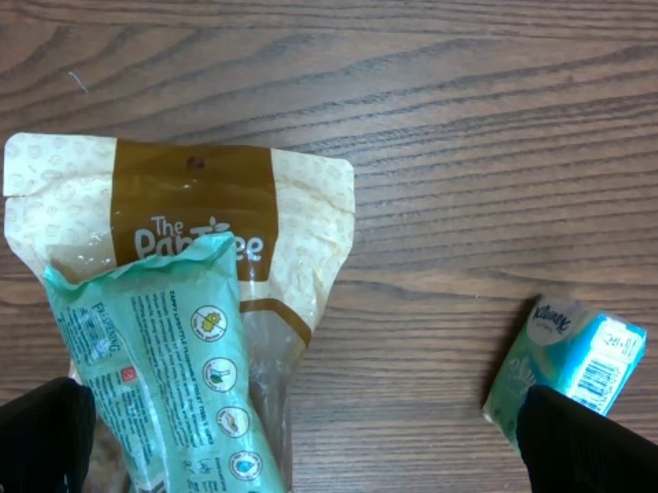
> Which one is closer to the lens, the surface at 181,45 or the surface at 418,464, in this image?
the surface at 181,45
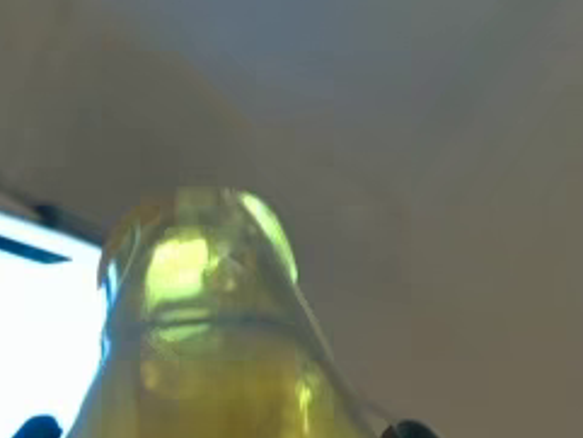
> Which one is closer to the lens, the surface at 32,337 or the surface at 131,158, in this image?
the surface at 32,337
